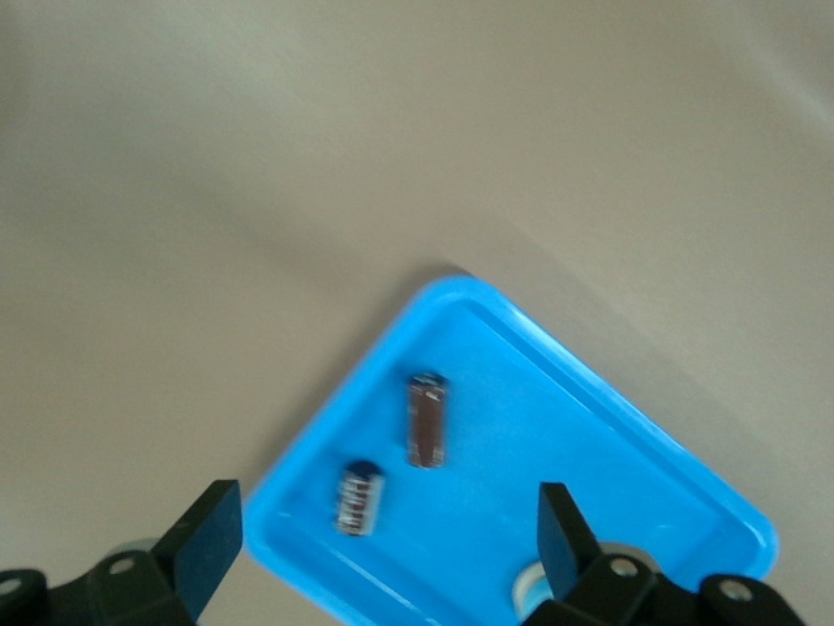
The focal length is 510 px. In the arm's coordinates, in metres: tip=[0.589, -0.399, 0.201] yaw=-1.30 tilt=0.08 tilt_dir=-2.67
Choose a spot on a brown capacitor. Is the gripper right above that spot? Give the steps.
Brown capacitor: at (426, 421)
Spot straight below the gripper: (402, 358)
Error right in the image ≈ 0.015 m
Error up in the image ≈ -0.038 m
Image right, in the arm's axes = (cos(yaw), sin(yaw)) = (cos(-1.30), sin(-1.30)) = (0.267, -0.964)
Image up, in the arm's axes = (-sin(yaw), cos(yaw)) = (0.964, 0.267)
Move = error right × image right + error up × image up = 0.015 × (0.267, -0.964) + (-0.038) × (0.964, 0.267) = (-0.033, -0.025) m
New position = tip + move = (0.589, -0.399) + (-0.033, -0.025) = (0.556, -0.424) m
Length of the move = √((-0.033)² + (-0.025)²) = 0.041 m
Lined up (within 0.02 m)? 0.041 ≥ 0.02, so no
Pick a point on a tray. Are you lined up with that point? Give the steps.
Tray: at (627, 444)
Spot straight below the gripper: (402, 358)
Error right in the image ≈ 0.166 m
Error up in the image ≈ -0.071 m
Image right, in the arm's axes = (cos(yaw), sin(yaw)) = (cos(-1.30), sin(-1.30)) = (0.267, -0.964)
Image up, in the arm's axes = (-sin(yaw), cos(yaw)) = (0.964, 0.267)
Move = error right × image right + error up × image up = 0.166 × (0.267, -0.964) + (-0.071) × (0.964, 0.267) = (-0.024, -0.179) m
New position = tip + move = (0.589, -0.399) + (-0.024, -0.179) = (0.565, -0.578) m
Length of the move = √((-0.024)² + (-0.179)²) = 0.181 m
Lined up (within 0.02 m)? 0.181 ≥ 0.02, so no
